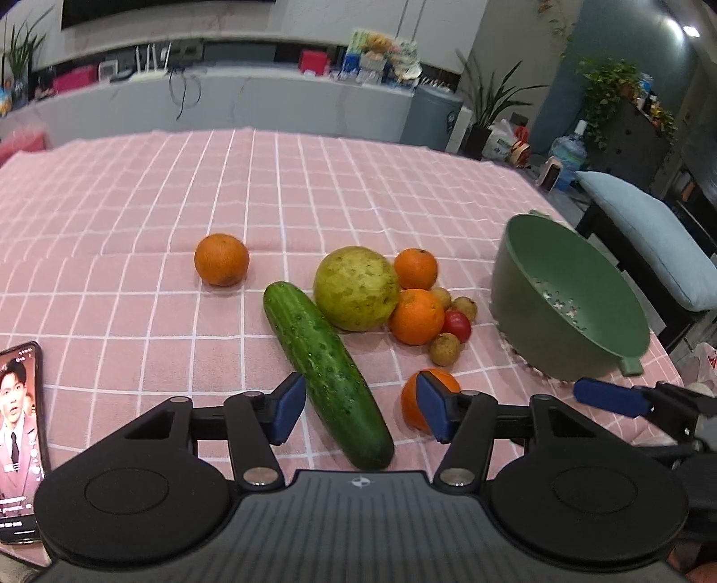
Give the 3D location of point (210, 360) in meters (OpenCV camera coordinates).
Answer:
(-0.108, 0.043, 0.221)

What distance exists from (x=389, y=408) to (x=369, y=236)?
19.9cm

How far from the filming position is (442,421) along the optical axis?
0.102 meters

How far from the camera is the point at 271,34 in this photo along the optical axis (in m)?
1.290

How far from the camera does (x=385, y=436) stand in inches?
7.35

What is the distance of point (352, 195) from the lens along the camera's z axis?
42.0cm

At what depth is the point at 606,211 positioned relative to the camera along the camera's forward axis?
605 millimetres

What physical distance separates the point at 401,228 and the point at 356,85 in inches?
56.44

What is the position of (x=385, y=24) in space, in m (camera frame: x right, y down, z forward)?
(0.133, -1.517, 1.377)

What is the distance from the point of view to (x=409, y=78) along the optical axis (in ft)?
5.156

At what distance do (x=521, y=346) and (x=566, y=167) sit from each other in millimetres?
2350

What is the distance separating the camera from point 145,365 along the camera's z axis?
20.2 centimetres

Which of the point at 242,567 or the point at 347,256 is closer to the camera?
the point at 242,567

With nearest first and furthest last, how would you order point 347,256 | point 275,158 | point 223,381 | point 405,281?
point 223,381 < point 347,256 < point 405,281 < point 275,158

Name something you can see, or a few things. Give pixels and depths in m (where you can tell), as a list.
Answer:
- phone (17, 430)
- large yellow-green pear (356, 288): 0.229 m
- cucumber (324, 369): 0.201 m
- blue cushion (649, 242)

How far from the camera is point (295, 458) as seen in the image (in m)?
0.190

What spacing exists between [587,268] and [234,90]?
1.594m
